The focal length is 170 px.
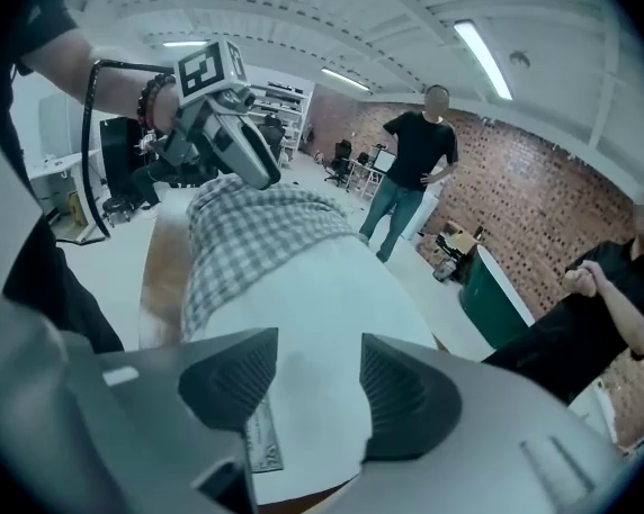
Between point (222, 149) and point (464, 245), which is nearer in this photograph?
point (222, 149)

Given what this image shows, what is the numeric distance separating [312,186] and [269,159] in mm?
3756

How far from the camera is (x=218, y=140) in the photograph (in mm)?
147

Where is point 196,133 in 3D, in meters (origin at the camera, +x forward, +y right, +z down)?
(0.138, -0.142, -0.137)

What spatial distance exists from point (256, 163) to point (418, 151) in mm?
1599

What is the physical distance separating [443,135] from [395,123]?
43.7 centimetres

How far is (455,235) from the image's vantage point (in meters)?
2.182

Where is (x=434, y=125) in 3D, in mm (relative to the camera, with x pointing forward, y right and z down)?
(1054, 956, -1100)

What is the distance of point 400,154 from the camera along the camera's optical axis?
1326mm

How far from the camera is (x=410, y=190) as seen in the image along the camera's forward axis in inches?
55.77

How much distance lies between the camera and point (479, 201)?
2.093 m

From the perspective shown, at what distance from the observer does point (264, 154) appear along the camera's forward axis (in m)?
0.205

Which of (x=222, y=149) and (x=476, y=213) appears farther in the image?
(x=476, y=213)

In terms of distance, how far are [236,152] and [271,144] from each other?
12.068 feet

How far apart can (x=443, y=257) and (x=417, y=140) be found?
188.6 cm

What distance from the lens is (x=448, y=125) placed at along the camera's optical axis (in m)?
1.036

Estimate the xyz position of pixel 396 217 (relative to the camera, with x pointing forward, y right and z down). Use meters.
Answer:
(1.591, 0.746, -0.386)

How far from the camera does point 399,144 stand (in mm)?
1297

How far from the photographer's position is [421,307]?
173.4cm

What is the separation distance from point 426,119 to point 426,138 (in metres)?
0.177
